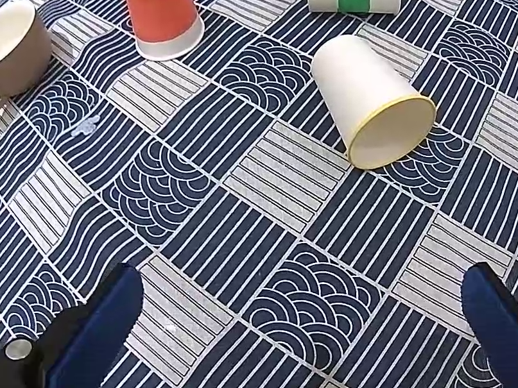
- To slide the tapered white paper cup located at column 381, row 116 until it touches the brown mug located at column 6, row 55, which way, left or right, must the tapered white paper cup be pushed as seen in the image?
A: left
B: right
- A
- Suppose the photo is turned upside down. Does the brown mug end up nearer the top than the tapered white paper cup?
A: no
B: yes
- A
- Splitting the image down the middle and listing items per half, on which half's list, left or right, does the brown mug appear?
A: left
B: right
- A
